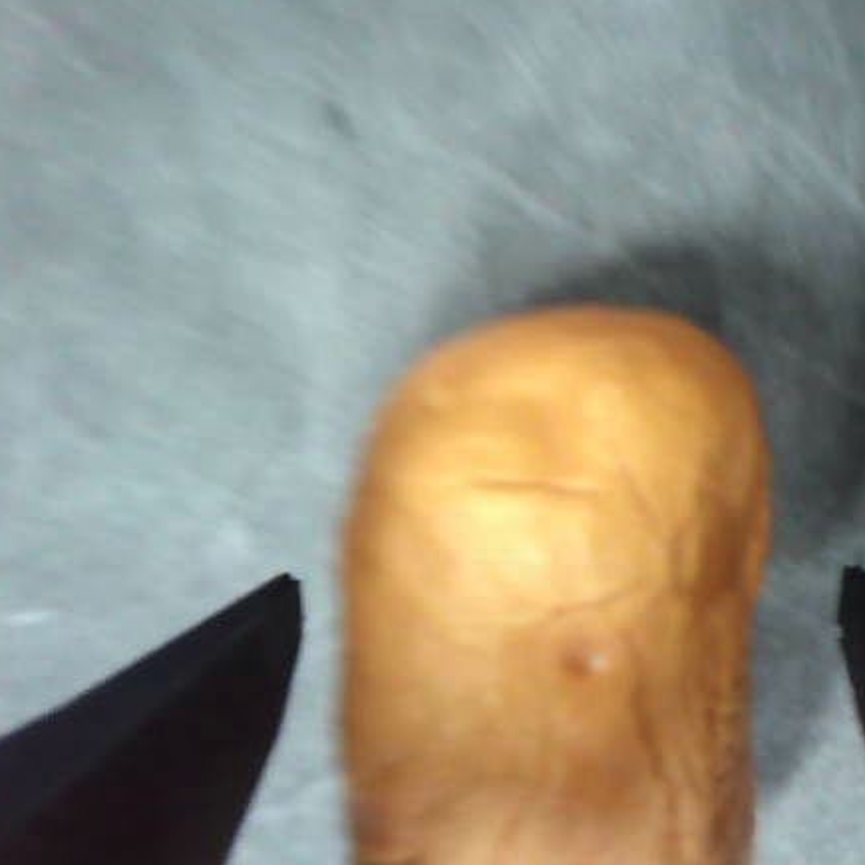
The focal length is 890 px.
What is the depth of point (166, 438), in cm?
14.1
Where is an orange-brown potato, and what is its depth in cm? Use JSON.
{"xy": [557, 527], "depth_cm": 8.5}
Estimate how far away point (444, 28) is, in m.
0.12
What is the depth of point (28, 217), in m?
0.14
